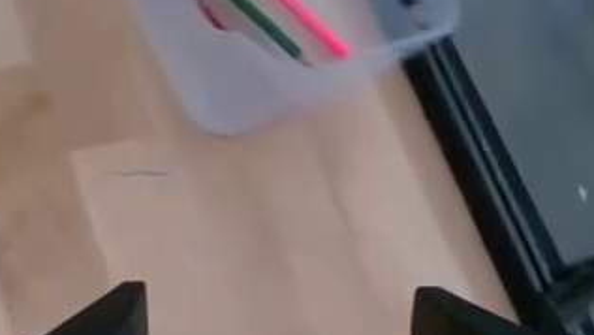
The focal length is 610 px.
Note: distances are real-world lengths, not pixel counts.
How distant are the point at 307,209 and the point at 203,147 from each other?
0.068 m

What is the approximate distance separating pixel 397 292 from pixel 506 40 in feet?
6.592

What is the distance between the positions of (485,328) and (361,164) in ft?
0.936

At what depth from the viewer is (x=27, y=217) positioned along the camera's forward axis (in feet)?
0.826

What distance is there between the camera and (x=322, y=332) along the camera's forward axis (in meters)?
0.313

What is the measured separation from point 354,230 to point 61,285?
0.557 feet

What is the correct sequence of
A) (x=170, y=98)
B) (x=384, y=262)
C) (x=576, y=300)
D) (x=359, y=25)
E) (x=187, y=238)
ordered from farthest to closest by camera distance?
(x=359, y=25) → (x=576, y=300) → (x=384, y=262) → (x=170, y=98) → (x=187, y=238)

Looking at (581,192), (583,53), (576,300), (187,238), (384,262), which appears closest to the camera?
(187,238)

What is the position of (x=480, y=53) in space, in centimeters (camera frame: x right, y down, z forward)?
(57.5, -35.9, 208.1)

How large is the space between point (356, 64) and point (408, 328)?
150 mm

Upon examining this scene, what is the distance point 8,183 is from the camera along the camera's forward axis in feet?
0.831

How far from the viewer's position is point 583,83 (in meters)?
2.350

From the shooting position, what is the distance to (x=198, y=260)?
290 mm

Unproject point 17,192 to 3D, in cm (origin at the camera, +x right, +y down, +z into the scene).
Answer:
(-12.3, 1.1, 25.4)

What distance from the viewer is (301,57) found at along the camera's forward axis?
381 mm

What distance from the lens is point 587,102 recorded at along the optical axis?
2.318 m

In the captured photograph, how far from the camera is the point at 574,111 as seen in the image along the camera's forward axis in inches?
88.39

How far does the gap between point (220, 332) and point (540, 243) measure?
234mm

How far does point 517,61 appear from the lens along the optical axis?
2.181 metres

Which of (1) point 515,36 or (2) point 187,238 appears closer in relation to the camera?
(2) point 187,238

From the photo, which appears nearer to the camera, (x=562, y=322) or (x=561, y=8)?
(x=562, y=322)

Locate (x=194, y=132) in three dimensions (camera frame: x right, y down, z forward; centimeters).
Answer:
(-5.5, -1.8, 31.9)

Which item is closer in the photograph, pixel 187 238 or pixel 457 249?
pixel 187 238
